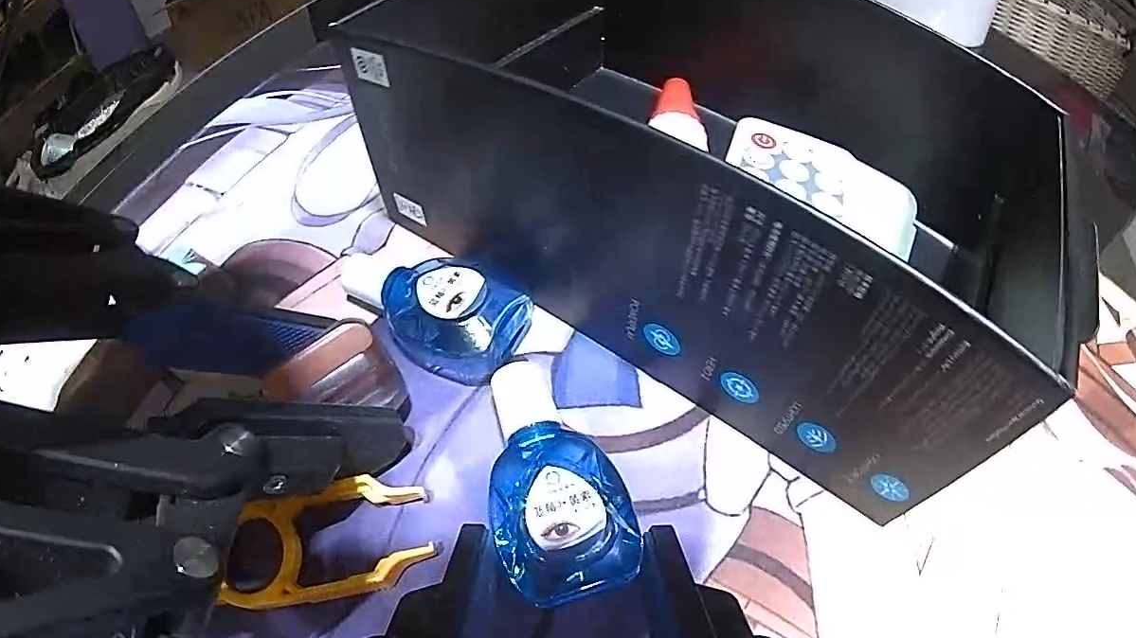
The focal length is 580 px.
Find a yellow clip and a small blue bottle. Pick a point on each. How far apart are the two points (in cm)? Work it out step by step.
Yellow clip: at (279, 593), depth ≈ 12.0 cm
Small blue bottle: at (563, 520), depth ≈ 11.6 cm
Difference across the image ≈ 7.0 cm
Depth difference = 12.0 - 11.6 = 0.4 cm
Distance = sqrt(difference across the image^2 + depth difference^2) = sqrt(7.0^2 + 0.4^2) = 7.0 cm
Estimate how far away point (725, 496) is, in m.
0.136
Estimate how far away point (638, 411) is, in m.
0.147
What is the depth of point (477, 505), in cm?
13.6
